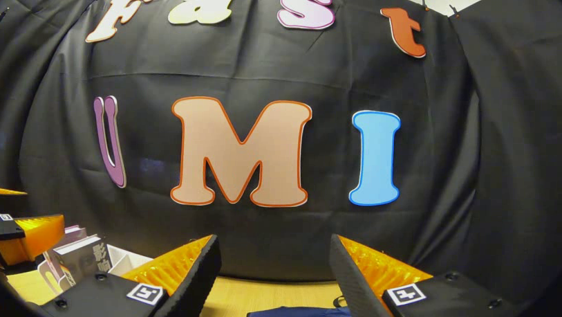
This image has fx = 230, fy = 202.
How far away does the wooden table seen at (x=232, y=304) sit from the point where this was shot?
49.9 cm
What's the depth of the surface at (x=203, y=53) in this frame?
57.3 cm
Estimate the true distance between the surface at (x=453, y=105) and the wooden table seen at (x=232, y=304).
104.7 cm
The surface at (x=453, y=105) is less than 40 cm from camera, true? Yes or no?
no
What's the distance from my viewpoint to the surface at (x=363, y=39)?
61.0 cm
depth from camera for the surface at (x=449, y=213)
61.9 cm
